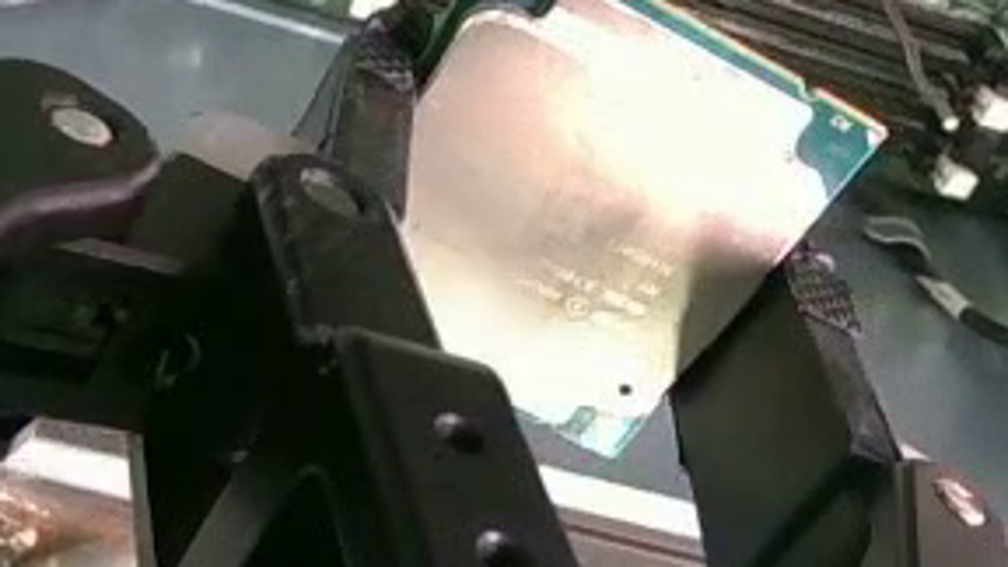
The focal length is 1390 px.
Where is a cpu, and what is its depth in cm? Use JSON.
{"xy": [586, 211], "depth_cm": 15.0}
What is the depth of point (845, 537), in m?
0.126
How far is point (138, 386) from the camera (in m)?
0.112
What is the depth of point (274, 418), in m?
0.097
